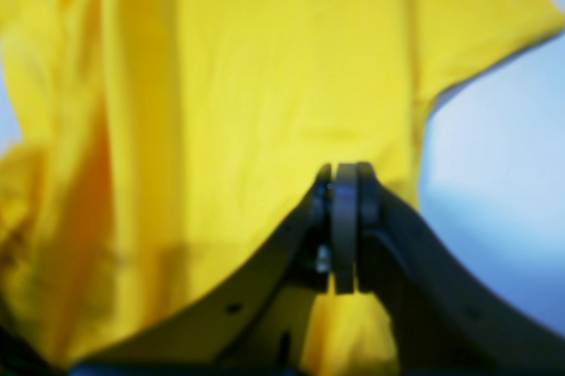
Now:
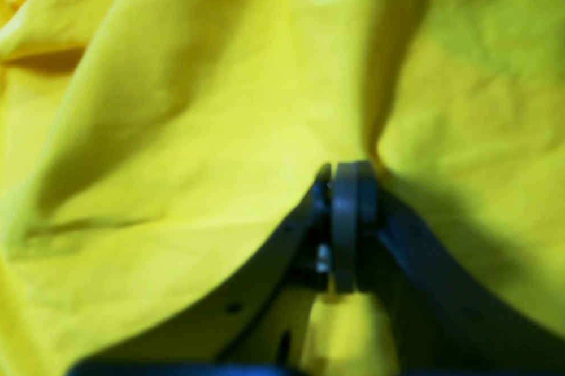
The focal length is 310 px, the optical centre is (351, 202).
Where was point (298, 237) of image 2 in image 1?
on the gripper
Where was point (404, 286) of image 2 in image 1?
on the gripper
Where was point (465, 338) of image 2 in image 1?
on the gripper
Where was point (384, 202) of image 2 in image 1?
on the gripper
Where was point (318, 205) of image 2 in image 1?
on the gripper
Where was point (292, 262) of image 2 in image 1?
on the gripper
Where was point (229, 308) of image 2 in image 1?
on the gripper
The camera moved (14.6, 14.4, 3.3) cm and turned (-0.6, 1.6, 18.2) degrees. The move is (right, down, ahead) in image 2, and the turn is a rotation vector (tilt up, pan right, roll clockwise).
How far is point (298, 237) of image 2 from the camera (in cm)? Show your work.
Match in image 1: it moves with the camera, so can't triangulate
Estimated depth ≈ 8.1 cm
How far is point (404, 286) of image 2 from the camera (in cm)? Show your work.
Match in image 1: it moves with the camera, so can't triangulate
Estimated depth ≈ 7.3 cm
